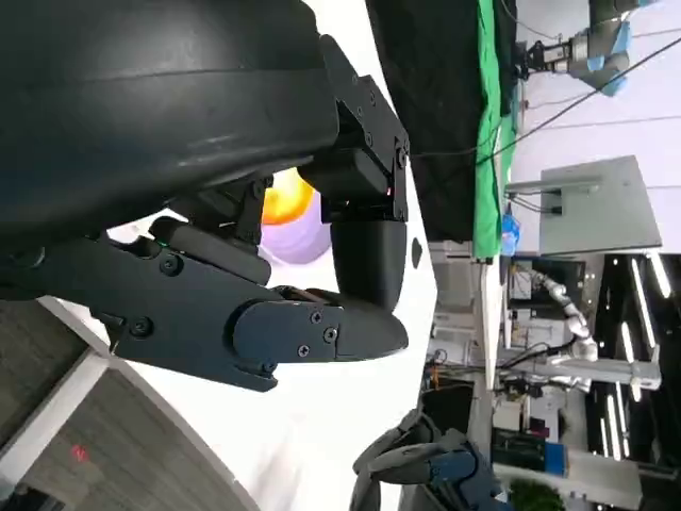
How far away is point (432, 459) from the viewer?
0.279m

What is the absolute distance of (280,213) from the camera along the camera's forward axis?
0.312 metres

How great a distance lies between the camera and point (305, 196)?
1.094ft

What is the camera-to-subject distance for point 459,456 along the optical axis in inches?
11.18

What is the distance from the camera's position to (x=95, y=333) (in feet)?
0.696
